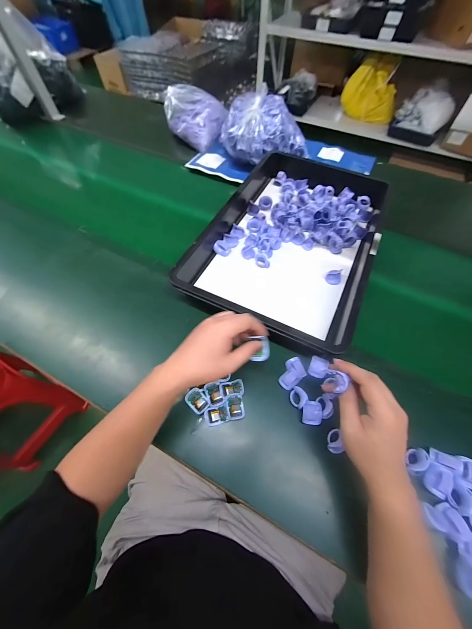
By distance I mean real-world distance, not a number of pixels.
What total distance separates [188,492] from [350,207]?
802mm

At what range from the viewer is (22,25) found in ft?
2.66

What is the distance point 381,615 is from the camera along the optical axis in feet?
0.90

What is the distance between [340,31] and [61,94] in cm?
192.7

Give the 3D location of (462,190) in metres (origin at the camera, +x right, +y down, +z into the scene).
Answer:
(1.155, -0.632, 1.229)

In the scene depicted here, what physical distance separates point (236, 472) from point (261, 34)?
279.6 centimetres

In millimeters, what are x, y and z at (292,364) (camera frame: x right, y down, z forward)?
(106, 94, 450)

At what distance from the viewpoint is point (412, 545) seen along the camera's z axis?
282mm

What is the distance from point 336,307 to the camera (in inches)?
20.75

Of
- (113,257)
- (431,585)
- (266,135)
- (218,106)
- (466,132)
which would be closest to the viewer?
(431,585)

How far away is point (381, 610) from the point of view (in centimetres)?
27.8

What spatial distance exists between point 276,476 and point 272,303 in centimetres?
35.7

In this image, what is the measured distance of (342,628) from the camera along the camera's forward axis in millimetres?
453

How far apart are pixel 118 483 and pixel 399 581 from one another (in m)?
0.36

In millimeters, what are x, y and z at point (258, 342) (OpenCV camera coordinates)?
(35, 45, 385)

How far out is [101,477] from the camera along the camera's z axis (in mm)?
311

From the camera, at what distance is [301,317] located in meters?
0.53

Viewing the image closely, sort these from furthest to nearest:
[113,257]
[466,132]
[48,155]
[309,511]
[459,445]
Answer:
[466,132] → [48,155] → [113,257] → [459,445] → [309,511]

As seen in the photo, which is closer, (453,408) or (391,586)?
(391,586)

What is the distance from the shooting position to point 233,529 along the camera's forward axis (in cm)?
44.8

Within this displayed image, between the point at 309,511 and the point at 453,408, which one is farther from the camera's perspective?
the point at 453,408

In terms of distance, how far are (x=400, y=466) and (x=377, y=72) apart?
262.8 cm

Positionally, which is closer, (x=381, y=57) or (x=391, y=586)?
(x=391, y=586)
